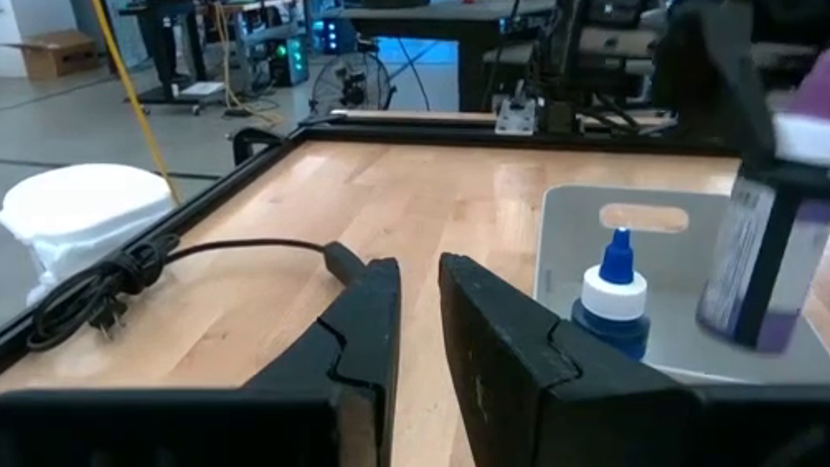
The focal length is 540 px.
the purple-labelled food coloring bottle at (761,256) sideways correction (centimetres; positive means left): -15.3
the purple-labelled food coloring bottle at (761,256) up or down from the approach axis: down
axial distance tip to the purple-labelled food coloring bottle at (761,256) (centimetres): 9.8
